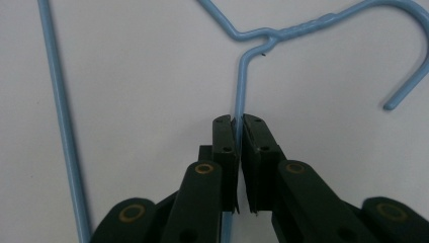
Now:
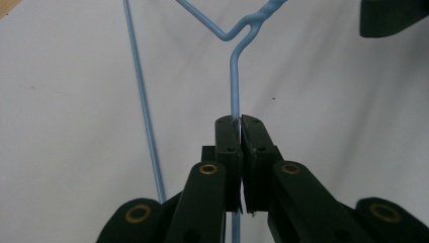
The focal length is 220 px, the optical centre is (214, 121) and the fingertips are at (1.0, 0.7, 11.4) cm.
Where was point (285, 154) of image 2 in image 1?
[288, 153]
